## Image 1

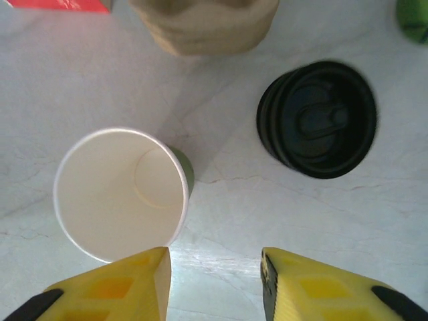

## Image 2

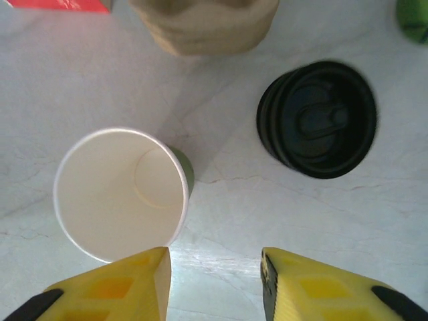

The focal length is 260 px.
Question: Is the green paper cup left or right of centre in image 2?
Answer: Right.

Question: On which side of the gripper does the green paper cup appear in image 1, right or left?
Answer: Right.

